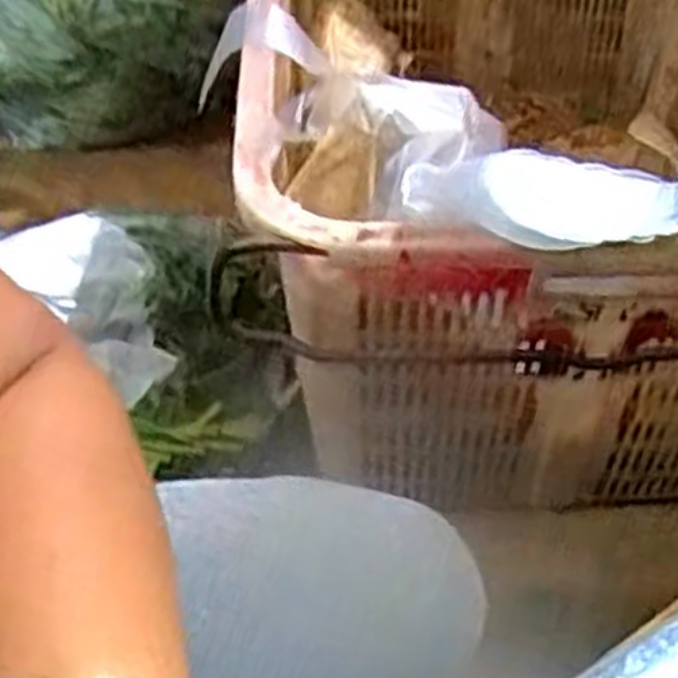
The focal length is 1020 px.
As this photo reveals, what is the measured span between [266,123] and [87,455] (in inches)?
15.49

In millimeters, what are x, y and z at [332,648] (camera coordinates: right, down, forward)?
(-3, 149, 488)

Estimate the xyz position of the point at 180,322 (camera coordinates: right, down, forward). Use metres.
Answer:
(-0.129, -0.013, 0.873)

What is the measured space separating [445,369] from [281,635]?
258mm

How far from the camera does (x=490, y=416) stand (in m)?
0.749

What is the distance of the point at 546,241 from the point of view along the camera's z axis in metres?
0.541

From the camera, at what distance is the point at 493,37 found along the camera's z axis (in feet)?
4.012

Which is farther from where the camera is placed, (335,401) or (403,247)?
(335,401)

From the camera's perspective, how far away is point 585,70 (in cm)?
122.4

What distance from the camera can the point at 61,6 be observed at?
1.088 m

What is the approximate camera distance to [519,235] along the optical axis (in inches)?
21.46

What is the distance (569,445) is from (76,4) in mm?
664

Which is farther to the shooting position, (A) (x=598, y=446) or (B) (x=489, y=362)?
(A) (x=598, y=446)

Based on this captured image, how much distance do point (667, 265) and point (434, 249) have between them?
148 millimetres

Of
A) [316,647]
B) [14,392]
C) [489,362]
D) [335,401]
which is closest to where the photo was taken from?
[14,392]

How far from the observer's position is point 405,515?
20.67 inches

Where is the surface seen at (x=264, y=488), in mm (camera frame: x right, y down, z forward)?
(-38, 78, 534)

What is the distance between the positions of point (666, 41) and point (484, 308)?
1.972 feet

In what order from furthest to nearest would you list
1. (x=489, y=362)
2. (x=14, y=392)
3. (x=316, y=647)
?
(x=489, y=362)
(x=316, y=647)
(x=14, y=392)

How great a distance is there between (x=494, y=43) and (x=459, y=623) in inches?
35.60

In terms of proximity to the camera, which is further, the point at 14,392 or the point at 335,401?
the point at 335,401

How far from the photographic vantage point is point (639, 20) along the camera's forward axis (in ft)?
3.830

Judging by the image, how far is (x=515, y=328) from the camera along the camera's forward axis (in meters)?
0.677
